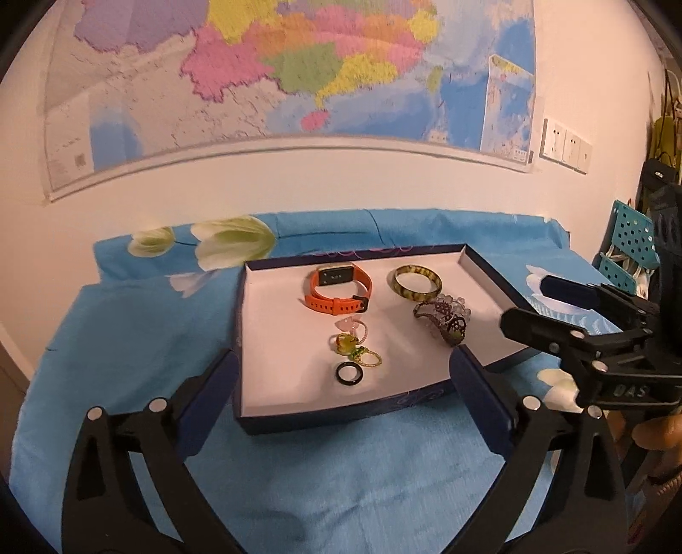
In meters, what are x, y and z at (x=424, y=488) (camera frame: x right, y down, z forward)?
(0.054, 0.142, 0.125)

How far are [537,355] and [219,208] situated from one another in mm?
443

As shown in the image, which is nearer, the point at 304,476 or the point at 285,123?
the point at 304,476

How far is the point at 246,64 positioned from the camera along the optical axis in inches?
9.27

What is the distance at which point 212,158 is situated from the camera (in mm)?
298

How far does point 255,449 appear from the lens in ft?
0.475

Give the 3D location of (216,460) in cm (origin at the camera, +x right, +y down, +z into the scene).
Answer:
(-8.7, 12.8, 13.1)

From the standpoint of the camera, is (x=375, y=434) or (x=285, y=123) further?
(x=285, y=123)

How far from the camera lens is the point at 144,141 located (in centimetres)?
25.2

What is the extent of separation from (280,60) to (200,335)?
0.336 metres

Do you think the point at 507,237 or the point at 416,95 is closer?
the point at 416,95

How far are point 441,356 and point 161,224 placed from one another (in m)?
0.410

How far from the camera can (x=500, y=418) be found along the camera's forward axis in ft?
0.204

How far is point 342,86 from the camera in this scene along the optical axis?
280 millimetres

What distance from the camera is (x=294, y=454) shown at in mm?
146

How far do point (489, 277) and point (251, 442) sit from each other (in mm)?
317

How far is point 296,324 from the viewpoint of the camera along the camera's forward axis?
9.70 inches

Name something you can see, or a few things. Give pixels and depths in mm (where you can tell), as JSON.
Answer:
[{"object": "bangle", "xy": [416, 282]}, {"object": "orange watch", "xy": [339, 287], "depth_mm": 296}, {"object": "tray", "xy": [490, 272], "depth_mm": 300}]
